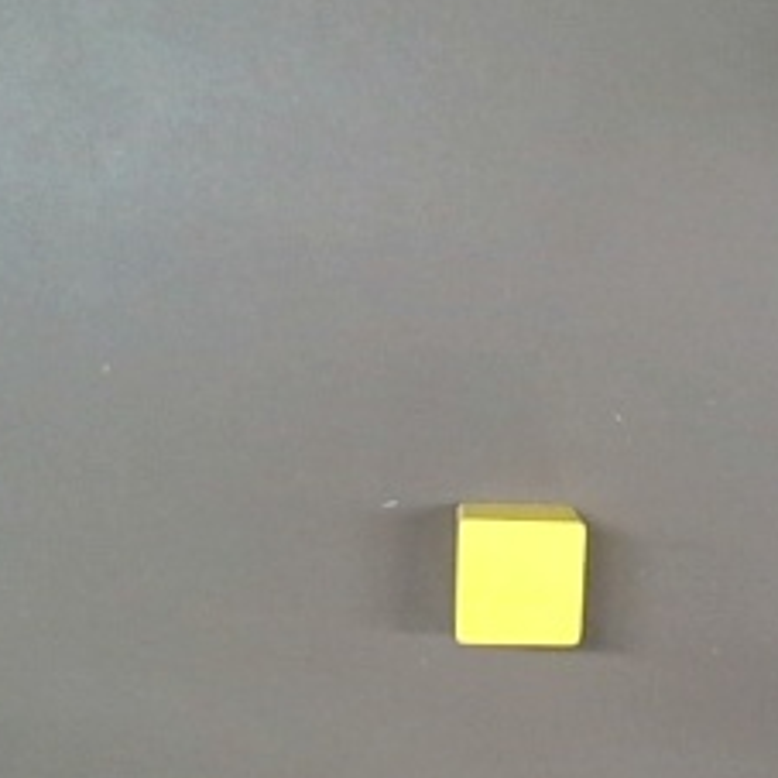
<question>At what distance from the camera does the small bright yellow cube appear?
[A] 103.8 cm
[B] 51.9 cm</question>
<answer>[B]</answer>
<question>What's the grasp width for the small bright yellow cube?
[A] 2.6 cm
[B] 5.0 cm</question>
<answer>[B]</answer>
